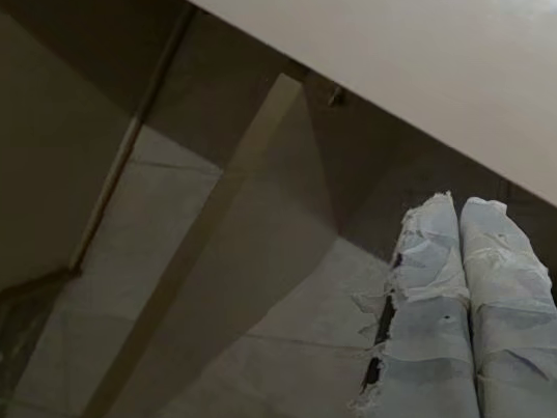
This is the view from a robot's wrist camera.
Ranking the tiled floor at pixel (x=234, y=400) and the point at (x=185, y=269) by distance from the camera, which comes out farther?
The tiled floor at pixel (x=234, y=400).
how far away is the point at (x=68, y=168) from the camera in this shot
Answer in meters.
1.24 metres.
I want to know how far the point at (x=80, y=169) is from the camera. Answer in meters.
1.27 metres.
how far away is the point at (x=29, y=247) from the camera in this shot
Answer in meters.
1.26 metres.
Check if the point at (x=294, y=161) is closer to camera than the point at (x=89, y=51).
Yes.
